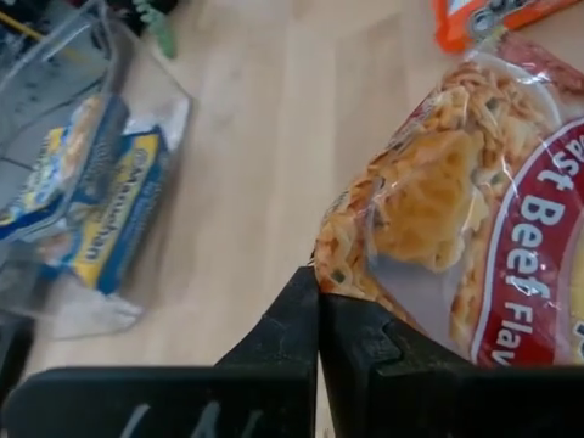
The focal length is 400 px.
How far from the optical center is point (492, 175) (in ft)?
0.34

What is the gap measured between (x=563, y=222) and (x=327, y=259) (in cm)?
6.1

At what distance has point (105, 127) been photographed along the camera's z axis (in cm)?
31.3

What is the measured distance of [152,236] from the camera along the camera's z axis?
0.31m

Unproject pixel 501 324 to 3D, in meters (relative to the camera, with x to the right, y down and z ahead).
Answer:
(0.051, 0.026, 0.097)

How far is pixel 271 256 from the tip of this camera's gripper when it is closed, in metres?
0.12

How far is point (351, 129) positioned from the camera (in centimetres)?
24.1

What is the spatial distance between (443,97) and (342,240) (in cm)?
5.4

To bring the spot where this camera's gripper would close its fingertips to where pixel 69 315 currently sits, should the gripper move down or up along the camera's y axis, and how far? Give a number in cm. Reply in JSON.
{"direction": "down", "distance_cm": 6.1}

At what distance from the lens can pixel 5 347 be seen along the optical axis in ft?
1.08

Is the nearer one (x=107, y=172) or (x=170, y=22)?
(x=107, y=172)

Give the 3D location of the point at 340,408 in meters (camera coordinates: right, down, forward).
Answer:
(0.010, 0.039, 0.081)

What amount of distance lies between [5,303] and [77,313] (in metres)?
0.08

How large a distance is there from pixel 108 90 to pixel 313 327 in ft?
1.06

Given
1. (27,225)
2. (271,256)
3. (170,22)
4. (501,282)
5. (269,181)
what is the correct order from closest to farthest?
(501,282), (271,256), (269,181), (27,225), (170,22)

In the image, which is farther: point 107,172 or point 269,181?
point 107,172

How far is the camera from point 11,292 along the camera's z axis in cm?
34.9

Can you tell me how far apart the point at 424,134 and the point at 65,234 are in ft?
0.98

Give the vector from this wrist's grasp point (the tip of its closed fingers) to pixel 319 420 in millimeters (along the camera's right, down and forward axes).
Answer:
(5, 70, 65)

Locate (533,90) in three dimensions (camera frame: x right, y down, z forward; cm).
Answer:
(6.8, -3.6, 11.2)

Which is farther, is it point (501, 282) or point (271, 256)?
point (271, 256)

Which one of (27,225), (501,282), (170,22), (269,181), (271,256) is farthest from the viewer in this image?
(170,22)

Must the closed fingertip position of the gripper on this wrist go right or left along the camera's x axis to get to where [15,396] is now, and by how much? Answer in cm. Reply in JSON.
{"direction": "left", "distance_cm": 3.3}

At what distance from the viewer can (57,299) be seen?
1.137 feet

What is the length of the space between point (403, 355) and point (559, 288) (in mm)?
61

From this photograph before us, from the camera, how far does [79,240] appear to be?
297mm

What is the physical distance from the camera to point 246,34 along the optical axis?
1.202 feet
